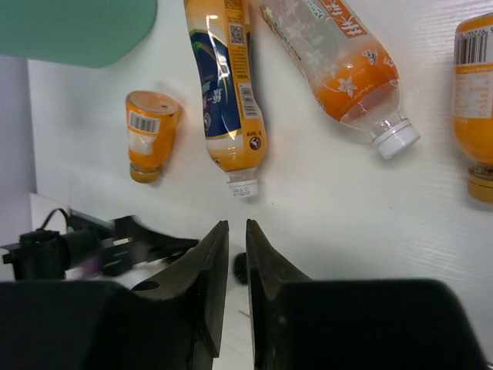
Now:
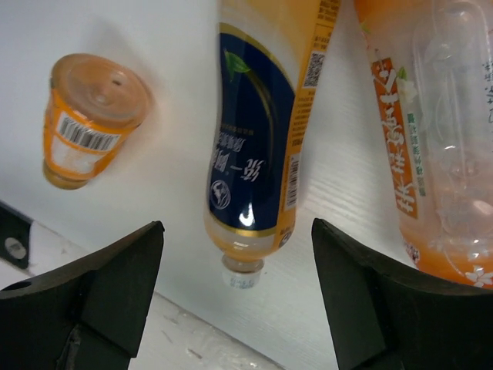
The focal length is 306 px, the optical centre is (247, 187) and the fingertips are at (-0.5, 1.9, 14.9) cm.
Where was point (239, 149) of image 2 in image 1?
[208, 88]
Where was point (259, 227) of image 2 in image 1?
[230, 129]
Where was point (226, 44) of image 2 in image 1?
[192, 40]
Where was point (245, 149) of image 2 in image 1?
[211, 86]
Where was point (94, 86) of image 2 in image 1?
[149, 104]
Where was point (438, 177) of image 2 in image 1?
[299, 43]
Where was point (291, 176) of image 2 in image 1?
[244, 96]
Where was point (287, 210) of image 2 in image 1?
[248, 119]
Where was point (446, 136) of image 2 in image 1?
[291, 20]
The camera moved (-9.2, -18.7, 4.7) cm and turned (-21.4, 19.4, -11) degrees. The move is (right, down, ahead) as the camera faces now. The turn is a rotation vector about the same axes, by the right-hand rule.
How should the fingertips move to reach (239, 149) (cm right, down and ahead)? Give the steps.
Same point in image 1: (208, 88)
Lens distortion: small
Corrected for the turn = (208, 88) rotated by (21.4, -19.4, 11) degrees = (109, -108)
Shift in y = -108 - 149 = -257 px
Pixels from centre = -108 - 187 = -295 px
Depth = (focal length * move down - pixels from centre * move ahead) / shift = (306 * (-18.7) - (-295) * 4.7) / (-257) = (-5722.2 - (-1386.5)) / (-257) = -4335.7 / (-257) = 16.9 cm
Right of the camera = (x - centre x) * depth / focal length = (239 - 247) * 16.9 / 306 = -0.4 cm
Down from the camera = (y - centre y) * depth / focal length = (149 - 187) * 16.9 / 306 = -2.1 cm
Offset = (right, down, depth) - fingertips = (-0.4, -2.1, 16.9) - (-0.5, 1.9, 14.9) = (0.1, -4.0, 2.0) cm
Would closing now pinch that exact spot? no
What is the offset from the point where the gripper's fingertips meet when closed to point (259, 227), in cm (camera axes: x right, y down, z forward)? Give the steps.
Same point in image 1: (230, 129)
Lens distortion: small
Corrected for the turn = (230, 129) rotated by (21.4, -19.4, 11) degrees = (134, -31)
Shift in y = -31 - 227 = -258 px
Pixels from centre = -31 - 187 = -218 px
Depth = (focal length * move down - pixels from centre * move ahead) / shift = (306 * (-18.7) - (-218) * 4.7) / (-258) = (-5722.2 - (-1024.6)) / (-258) = -4697.6 / (-258) = 18.2 cm
Right of the camera = (x - centre x) * depth / focal length = (259 - 247) * 18.2 / 306 = 0.7 cm
Down from the camera = (y - centre y) * depth / focal length = (227 - 187) * 18.2 / 306 = 2.4 cm
Offset = (right, down, depth) - fingertips = (0.7, 2.4, 18.2) - (-0.5, 1.9, 14.9) = (1.2, 0.5, 3.3) cm
Would closing now pinch that exact spot? no
